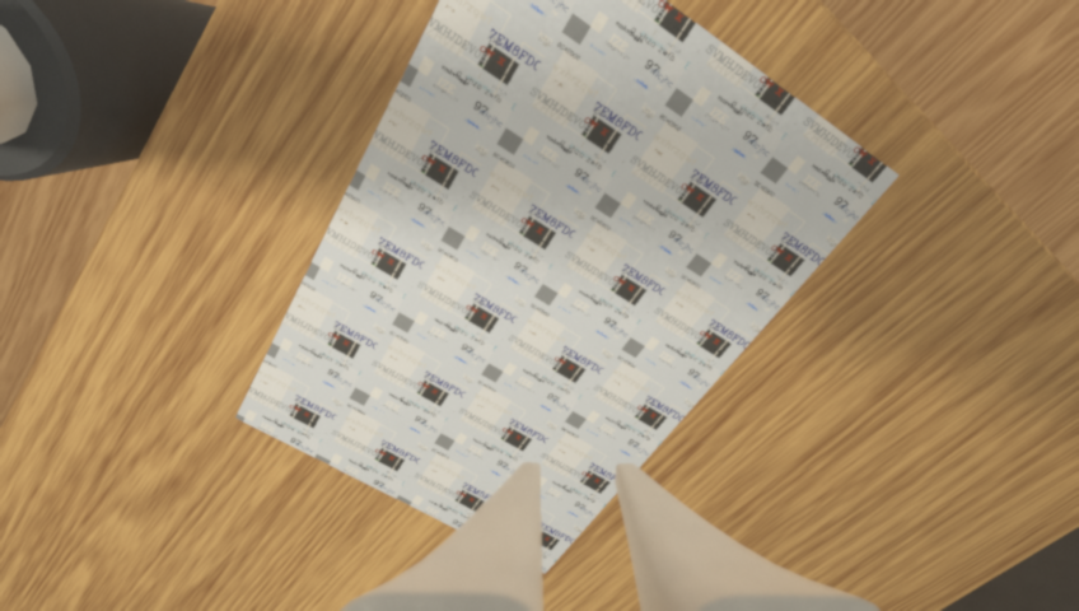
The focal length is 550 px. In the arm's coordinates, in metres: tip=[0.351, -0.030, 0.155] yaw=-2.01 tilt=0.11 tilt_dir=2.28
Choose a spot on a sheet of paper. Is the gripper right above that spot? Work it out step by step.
Sheet of paper: at (552, 255)
Going straight down, the gripper lands at: (570, 255)
Offset right in the image: about -0.009 m
Offset up in the image: about -0.001 m
Image right, in the arm's axes = (cos(yaw), sin(yaw)) = (cos(-2.01), sin(-2.01)) = (-0.425, -0.905)
Image up, in the arm's axes = (-sin(yaw), cos(yaw)) = (0.905, -0.425)
Move = offset right * image right + offset up * image up = -0.009 * (-0.425, -0.905) + (-0.001) * (0.905, -0.425) = (0.003, 0.009) m
New position = tip + move = (0.351, -0.030) + (0.003, 0.009) = (0.354, -0.021) m
Distance to move = sqrt(0.003^2 + 0.009^2) = 0.009 m
Lined up (within 0.02 m)? 0.009 < 0.02, so yes
